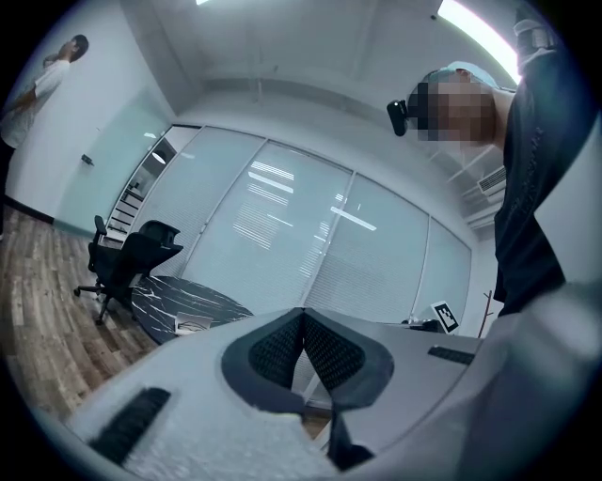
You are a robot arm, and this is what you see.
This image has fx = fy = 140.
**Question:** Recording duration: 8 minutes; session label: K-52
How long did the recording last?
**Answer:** The recording lasted 8 minutes.

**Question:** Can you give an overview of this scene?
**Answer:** A fisheye view shows an office-like room with white walls, frosted glass panels and wood-look flooring. One person leans in on the right wearing a dark top and a head-mounted device, while another in a white top stands at the far left. A wheeled chair sits near a dark, streaked round surface, and a gripper fills the foreground.

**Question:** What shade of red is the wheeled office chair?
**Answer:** It's black, not red.

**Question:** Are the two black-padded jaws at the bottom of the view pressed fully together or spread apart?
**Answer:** They are spread apart, with a gap between them.

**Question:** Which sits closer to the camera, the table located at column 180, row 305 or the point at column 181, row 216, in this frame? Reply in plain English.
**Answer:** Looking at the table located at column 180, row 305 and the point at column 181, row 216, the camera sits closer to the table located at column 180, row 305.

